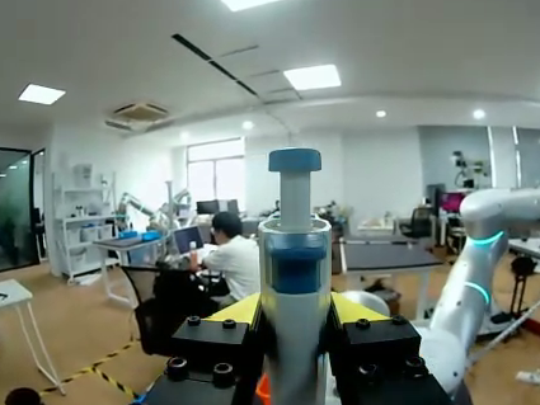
Estimate how far from the lens the point at column 402, row 36 is. Give it in meters. Just the number. -> 1.89
camera to the point at column 362, row 166 distance pls
Give it in meters. Just the number. -> 4.99
Where along the depth axis is the point at column 364, row 165, counting from the camera (meters)? Just the number. -> 4.98
For this photo, is the point at column 243, row 210 or the point at column 195, row 48 closer to the camera? -> point at column 195, row 48
Can you tell how far the point at column 412, row 46 is from the camera (meters)? Just the number. -> 2.03
Is the point at column 395, row 47 nearer than 3 metres to the camera or not? -> yes
